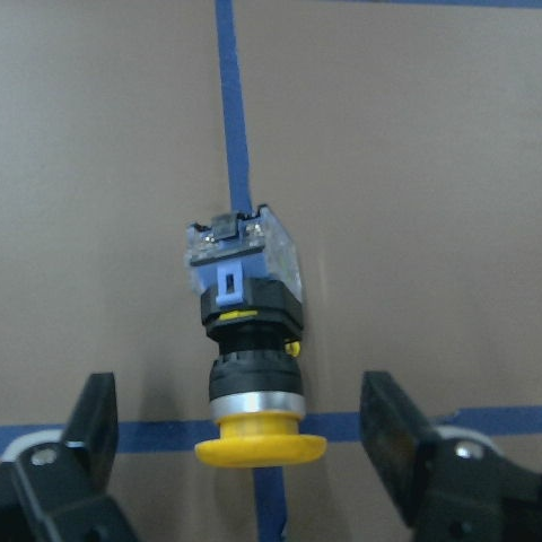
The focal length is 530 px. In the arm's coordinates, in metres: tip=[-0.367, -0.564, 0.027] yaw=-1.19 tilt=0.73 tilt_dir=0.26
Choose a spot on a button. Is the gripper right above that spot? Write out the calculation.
Button: at (248, 328)
Spot straight below the gripper: (239, 397)
Offset right in the image ≈ 0.003 m
Offset up in the image ≈ 0.020 m
Image right, in the arm's axes = (cos(yaw), sin(yaw)) = (cos(-1.19), sin(-1.19)) = (0.372, -0.928)
Image up, in the arm's axes = (-sin(yaw), cos(yaw)) = (0.928, 0.372)
Move = offset right * image right + offset up * image up = 0.003 * (0.372, -0.928) + 0.020 * (0.928, 0.372) = (0.020, 0.005) m
New position = tip + move = (-0.367, -0.564) + (0.020, 0.005) = (-0.347, -0.559) m
Distance to move = sqrt(0.020^2 + 0.005^2) = 0.021 m
Lined up (within 0.02 m)? 0.021 >= 0.02, so no
